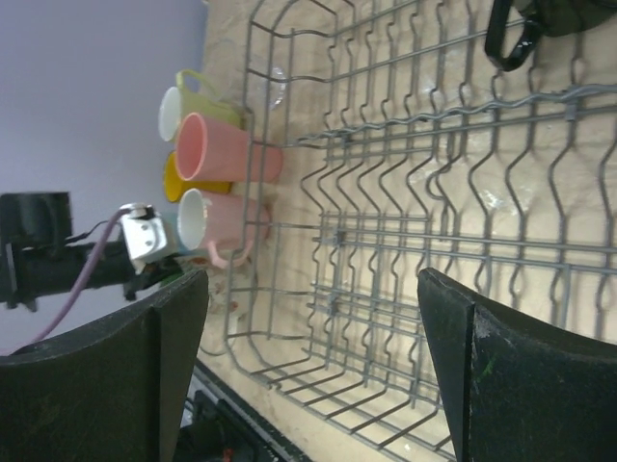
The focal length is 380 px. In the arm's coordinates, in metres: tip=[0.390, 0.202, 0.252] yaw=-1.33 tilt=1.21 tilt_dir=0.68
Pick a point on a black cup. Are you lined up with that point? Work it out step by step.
Black cup: at (525, 29)
Spot straight below the gripper: (529, 277)
Gap right in the image ≈ 0.024 m
Gap up in the image ≈ 0.186 m
Image right, in the arm's axes = (cos(yaw), sin(yaw)) = (cos(-1.33), sin(-1.33)) = (0.238, -0.971)
Image up, in the arm's axes = (-sin(yaw), cos(yaw)) = (0.971, 0.238)
Move = gap right · image right + gap up · image up = 0.024 · (0.238, -0.971) + 0.186 · (0.971, 0.238) = (0.186, 0.021) m
Goal = tip + move = (0.390, 0.202) + (0.186, 0.021) = (0.576, 0.223) m
Distance to move = √(0.186² + 0.021²) = 0.187 m
Lined up (within 0.02 m)? 0.187 ≥ 0.02, so no
